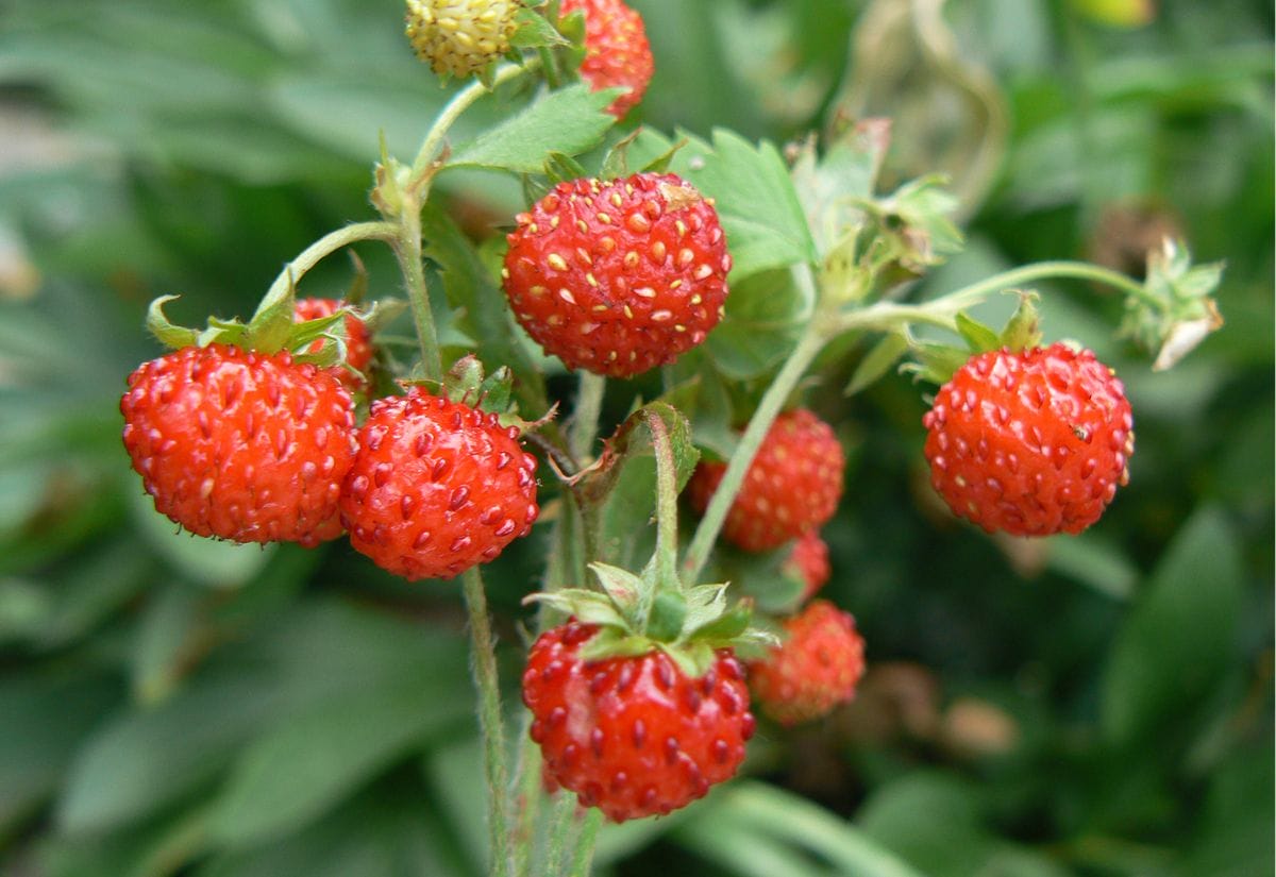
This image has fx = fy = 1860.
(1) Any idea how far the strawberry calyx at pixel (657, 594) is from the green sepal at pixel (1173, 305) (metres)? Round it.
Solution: 0.05 m
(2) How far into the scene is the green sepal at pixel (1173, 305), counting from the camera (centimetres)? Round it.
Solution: 13 cm.
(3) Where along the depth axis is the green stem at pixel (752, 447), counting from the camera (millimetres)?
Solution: It's roughly 116 mm from the lens.
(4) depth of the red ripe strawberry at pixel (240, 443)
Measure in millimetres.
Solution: Estimated at 106 mm.
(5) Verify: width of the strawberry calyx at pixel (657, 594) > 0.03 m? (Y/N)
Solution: N
